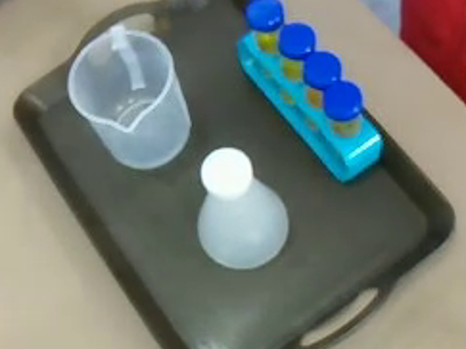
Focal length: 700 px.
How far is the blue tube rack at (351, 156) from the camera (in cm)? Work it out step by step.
Real size ≈ 17.4 cm
Opposite edges: (243, 39), (370, 166)
Apparent size = √((370 - 243)² + (166 - 39)²) = 180 px
Depth = focal length × real size / apparent size = 700 × 17.4 / 180 = 67.7 cm
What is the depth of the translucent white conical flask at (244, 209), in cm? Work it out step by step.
Real size ≈ 7.1 cm
Opposite edges: (202, 209), (284, 209)
Apparent size = 284 - 202 = 82 px
Depth = focal length × real size / apparent size = 700 × 7.1 / 82 = 60.6 cm
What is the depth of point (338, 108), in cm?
57.2
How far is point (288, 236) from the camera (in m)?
0.648
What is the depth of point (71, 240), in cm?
67.7
